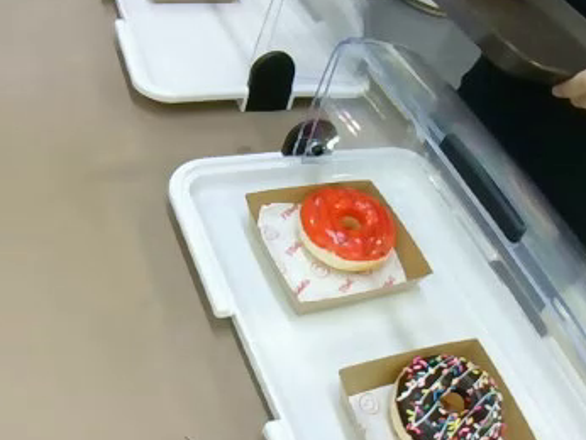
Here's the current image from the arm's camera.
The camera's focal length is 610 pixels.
Which is nearer to us in this shot, the sprinkled donut at (447, 408) or the spot at (554, 122)?

sprinkled donut at (447, 408)

In terms of distance to the camera, which is greater: the spot at (285, 273) or the spot at (110, 141)?

spot at (110, 141)

The spot at (285, 273) to the spot at (110, 141), how far? Report lengths in cm. Digits only.

24.5

